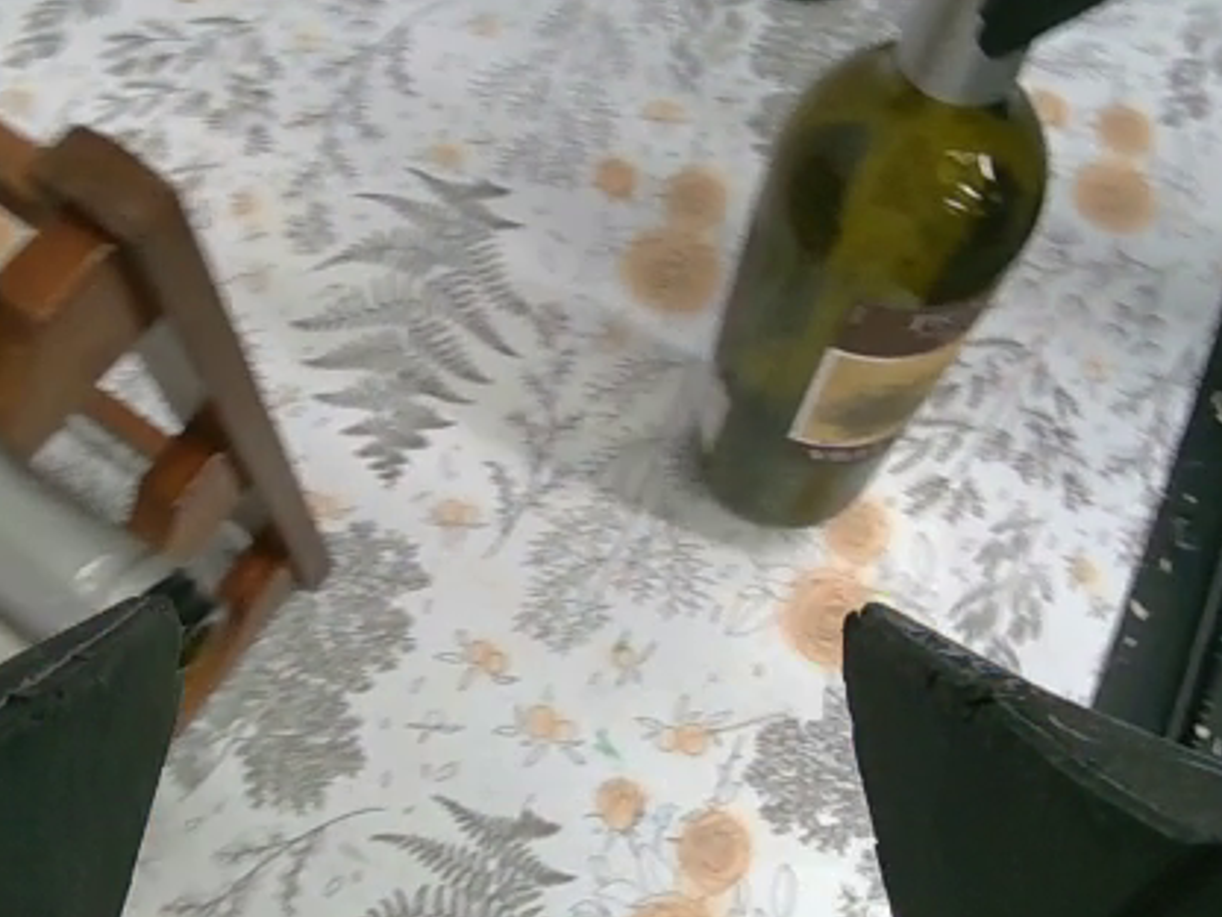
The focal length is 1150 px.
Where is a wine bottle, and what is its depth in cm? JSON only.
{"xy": [909, 166], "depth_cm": 27.8}
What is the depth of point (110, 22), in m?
0.56
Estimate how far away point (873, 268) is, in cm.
29.7
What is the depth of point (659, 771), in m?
0.45
